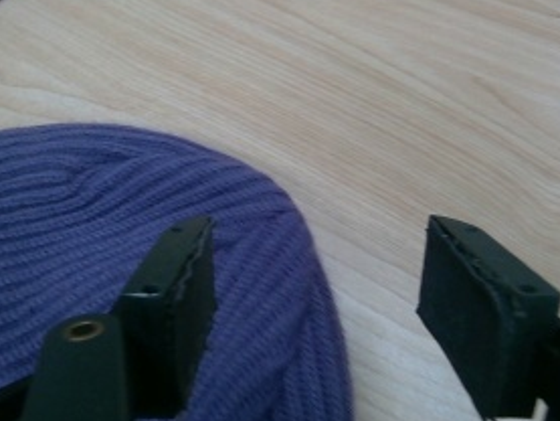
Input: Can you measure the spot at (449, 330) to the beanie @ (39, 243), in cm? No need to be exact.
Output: approx. 14 centimeters
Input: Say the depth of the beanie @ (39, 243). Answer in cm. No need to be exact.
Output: approx. 16 centimeters
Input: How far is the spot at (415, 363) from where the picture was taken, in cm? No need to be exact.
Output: approx. 15 centimeters
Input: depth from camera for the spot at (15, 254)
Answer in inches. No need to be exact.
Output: approx. 6 inches
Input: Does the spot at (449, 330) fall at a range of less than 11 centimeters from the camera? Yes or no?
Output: yes
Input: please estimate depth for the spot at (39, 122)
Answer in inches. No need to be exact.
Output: approx. 8 inches
